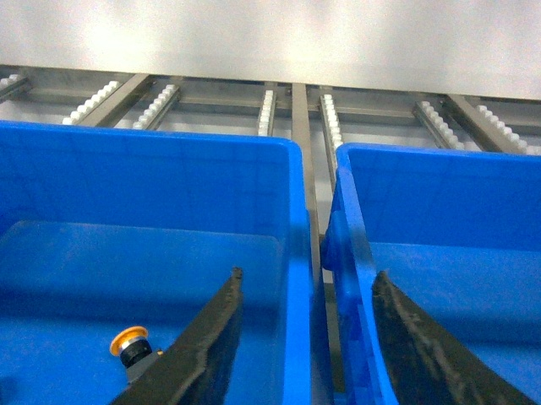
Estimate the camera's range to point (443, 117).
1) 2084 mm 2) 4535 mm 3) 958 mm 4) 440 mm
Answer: 3
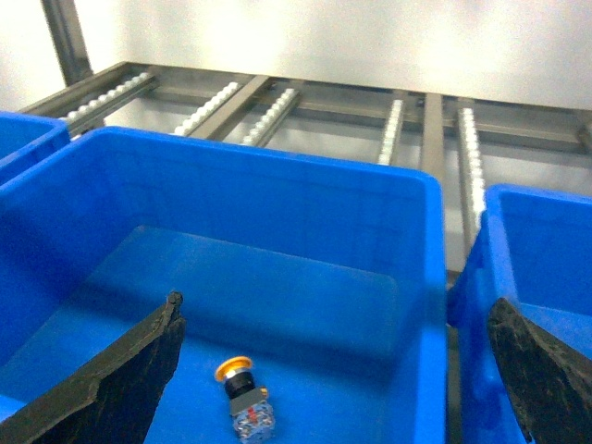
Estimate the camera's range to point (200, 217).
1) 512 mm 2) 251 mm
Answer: 1
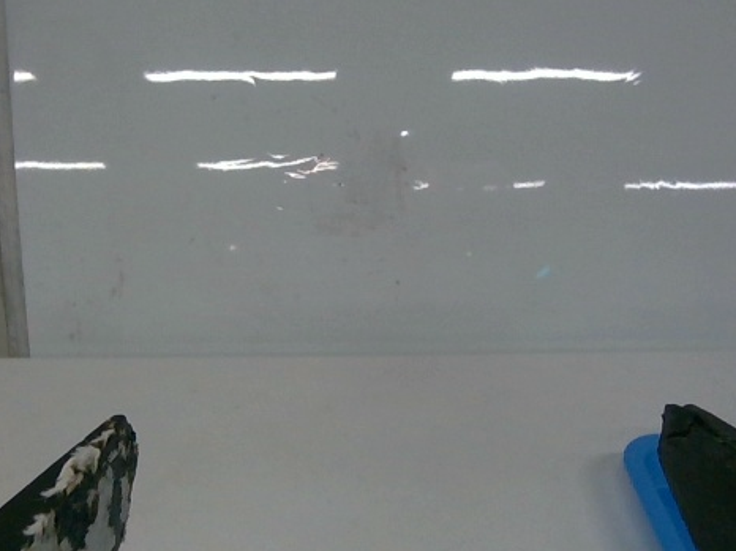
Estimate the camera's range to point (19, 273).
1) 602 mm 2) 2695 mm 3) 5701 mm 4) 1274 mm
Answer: 1
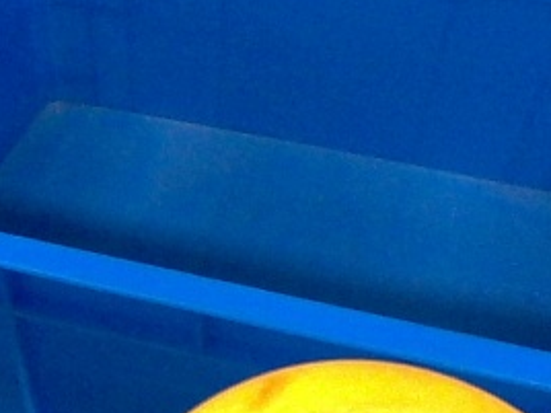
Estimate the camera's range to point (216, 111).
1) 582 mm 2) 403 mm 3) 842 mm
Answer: 1
